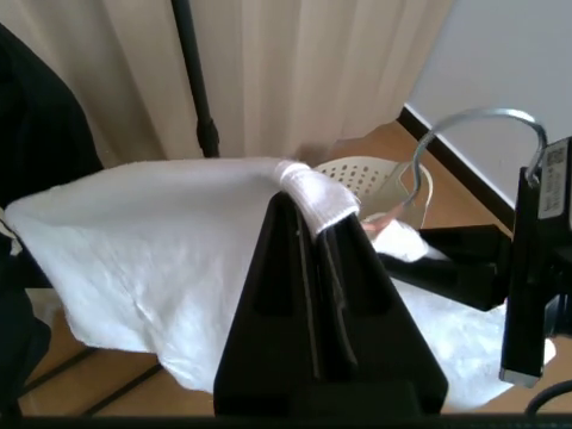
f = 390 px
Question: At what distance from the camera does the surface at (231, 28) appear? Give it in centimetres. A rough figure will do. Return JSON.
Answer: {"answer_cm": 75}

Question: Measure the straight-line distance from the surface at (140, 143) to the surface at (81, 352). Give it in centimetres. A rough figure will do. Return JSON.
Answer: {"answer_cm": 70}

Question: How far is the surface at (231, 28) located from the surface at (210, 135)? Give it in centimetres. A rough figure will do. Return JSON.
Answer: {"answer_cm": 28}

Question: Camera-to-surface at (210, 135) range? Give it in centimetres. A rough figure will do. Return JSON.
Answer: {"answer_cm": 60}

